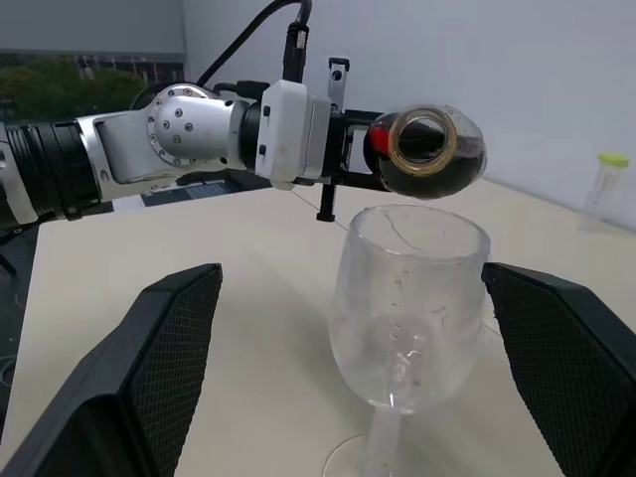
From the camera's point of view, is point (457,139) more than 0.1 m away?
yes
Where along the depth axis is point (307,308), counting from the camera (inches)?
16.3 in
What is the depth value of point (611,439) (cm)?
6.2 cm
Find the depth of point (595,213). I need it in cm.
60.9 cm
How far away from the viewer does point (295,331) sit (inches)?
15.1 in
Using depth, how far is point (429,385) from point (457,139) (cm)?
11.8 cm
